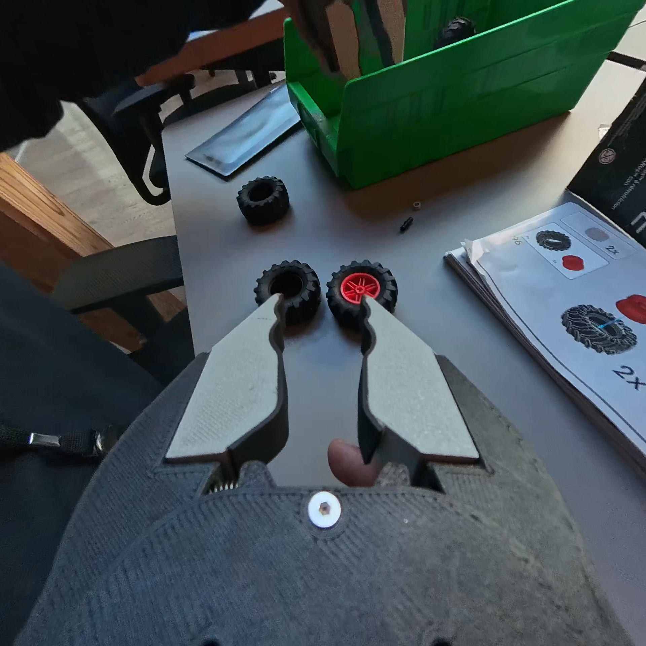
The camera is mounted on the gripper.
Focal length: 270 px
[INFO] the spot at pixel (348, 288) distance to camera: 21.9 cm
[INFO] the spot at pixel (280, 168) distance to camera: 35.6 cm
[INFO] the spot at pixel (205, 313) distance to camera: 25.7 cm
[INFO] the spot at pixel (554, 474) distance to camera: 15.4 cm
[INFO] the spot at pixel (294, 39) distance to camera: 32.8 cm
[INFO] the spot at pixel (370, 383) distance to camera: 8.2 cm
